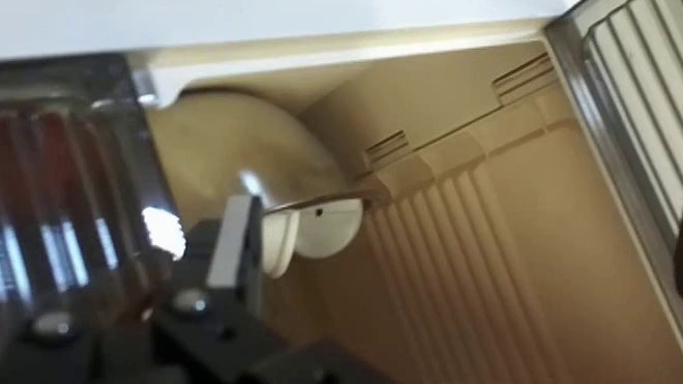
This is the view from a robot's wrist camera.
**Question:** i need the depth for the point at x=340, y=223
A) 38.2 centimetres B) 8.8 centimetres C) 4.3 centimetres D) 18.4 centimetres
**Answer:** A

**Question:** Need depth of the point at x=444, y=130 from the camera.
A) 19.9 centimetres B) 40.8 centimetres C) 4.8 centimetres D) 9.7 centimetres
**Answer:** B

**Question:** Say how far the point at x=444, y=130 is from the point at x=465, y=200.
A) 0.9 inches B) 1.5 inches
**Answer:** B

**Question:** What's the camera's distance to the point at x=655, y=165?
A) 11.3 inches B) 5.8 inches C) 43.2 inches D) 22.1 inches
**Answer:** A

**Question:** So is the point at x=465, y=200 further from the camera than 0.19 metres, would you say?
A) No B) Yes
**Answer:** B

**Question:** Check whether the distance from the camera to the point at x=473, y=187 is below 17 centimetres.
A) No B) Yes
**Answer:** A

